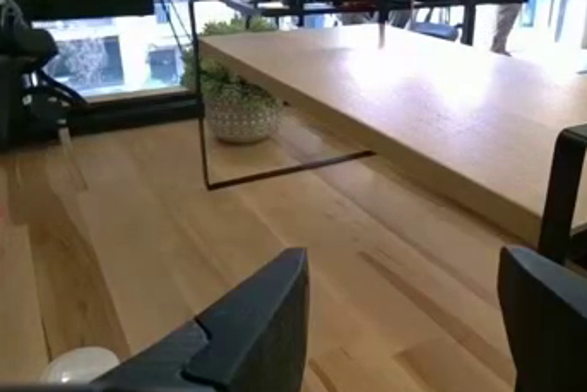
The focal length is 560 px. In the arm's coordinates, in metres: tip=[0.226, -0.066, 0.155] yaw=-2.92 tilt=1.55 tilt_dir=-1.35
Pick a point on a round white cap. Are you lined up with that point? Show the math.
Round white cap: pixel (88, 362)
Going straight down, the gripper lands: below the image
Error right in the image ≈ -0.130 m
Error up in the image ≈ 0.103 m
Image right, in the arm's axes = (cos(yaw), sin(yaw)) = (cos(-2.92), sin(-2.92)) = (-0.976, -0.220)
Image up, in the arm's axes = (-sin(yaw), cos(yaw)) = (0.220, -0.976)
Move = error right × image right + error up × image up = -0.130 × (-0.976, -0.220) + 0.103 × (0.220, -0.976) = (0.150, -0.072) m
New position = tip + move = (0.226, -0.066) + (0.150, -0.072) = (0.376, -0.138) m
Distance to move = √(0.150² + (-0.072)²) = 0.166 m
Lined up (within 0.02 m)? 0.166 ≥ 0.02, so no
